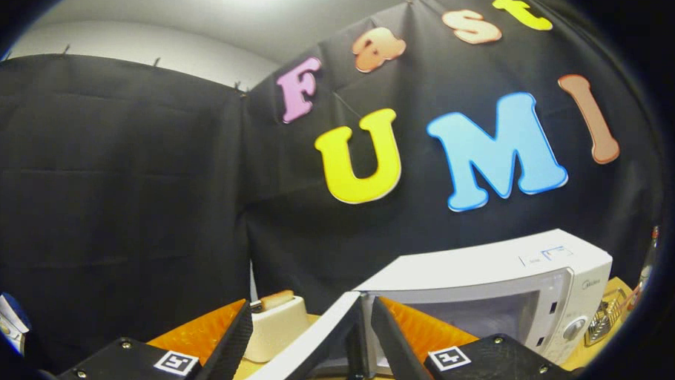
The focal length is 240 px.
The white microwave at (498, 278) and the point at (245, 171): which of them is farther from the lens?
The point at (245, 171)

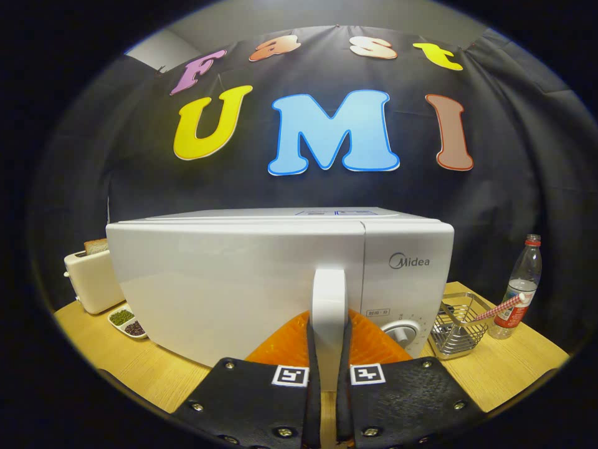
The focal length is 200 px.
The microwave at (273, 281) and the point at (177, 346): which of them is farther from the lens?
The point at (177, 346)

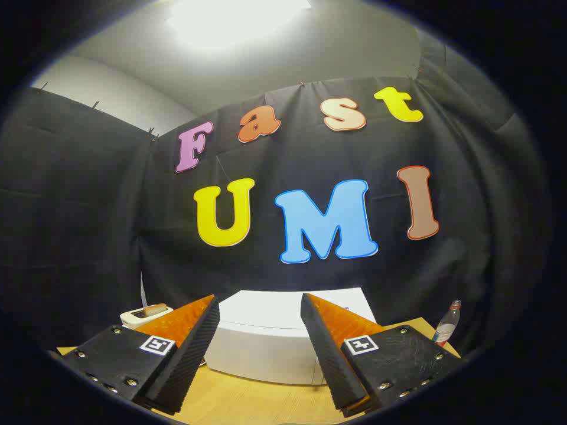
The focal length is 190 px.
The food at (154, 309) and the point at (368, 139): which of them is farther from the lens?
The point at (368, 139)

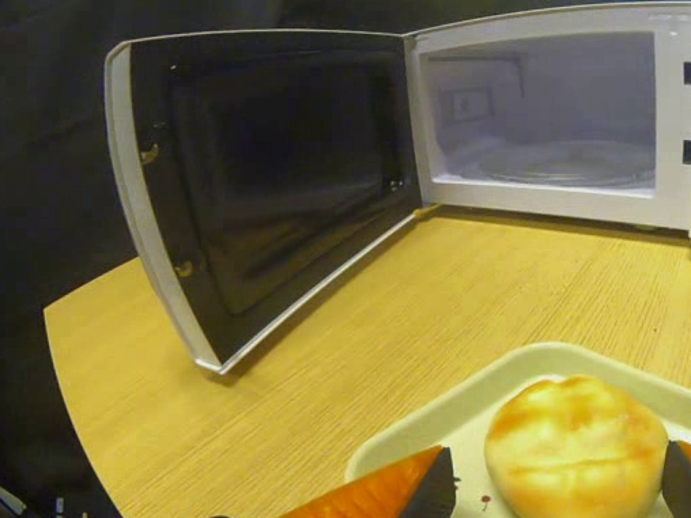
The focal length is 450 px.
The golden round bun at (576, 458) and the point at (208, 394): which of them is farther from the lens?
The point at (208, 394)

